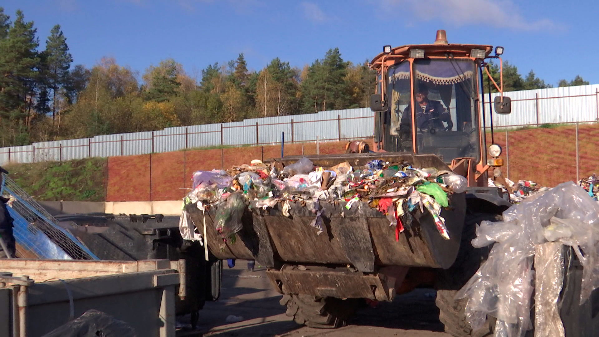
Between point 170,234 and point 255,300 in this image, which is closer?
point 170,234

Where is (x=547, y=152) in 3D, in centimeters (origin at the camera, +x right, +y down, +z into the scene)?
(995, -63, 2478)

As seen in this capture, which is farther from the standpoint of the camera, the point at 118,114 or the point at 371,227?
the point at 118,114

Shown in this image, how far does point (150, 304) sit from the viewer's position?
3.36 meters

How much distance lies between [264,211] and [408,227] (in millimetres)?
1332

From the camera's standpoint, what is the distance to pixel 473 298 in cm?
511

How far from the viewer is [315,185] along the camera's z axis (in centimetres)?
526

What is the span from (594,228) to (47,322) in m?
4.07

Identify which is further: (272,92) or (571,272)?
(272,92)

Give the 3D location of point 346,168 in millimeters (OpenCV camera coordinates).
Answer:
(422, -4, 5520)

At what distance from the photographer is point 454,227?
4.99m

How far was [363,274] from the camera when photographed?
5305 millimetres

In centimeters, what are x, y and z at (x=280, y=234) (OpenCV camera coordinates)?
(-17, 58, 546)

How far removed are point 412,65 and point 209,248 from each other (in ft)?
10.2

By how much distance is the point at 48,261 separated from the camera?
13.6ft

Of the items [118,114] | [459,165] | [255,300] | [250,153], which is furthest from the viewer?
[118,114]

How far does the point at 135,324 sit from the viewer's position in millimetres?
3266

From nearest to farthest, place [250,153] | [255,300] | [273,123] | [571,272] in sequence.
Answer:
[571,272]
[255,300]
[250,153]
[273,123]

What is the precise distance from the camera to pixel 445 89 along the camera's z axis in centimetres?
708

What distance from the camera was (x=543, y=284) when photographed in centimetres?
482

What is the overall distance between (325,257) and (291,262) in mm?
541

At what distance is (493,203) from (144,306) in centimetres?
367

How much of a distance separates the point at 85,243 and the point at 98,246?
16cm
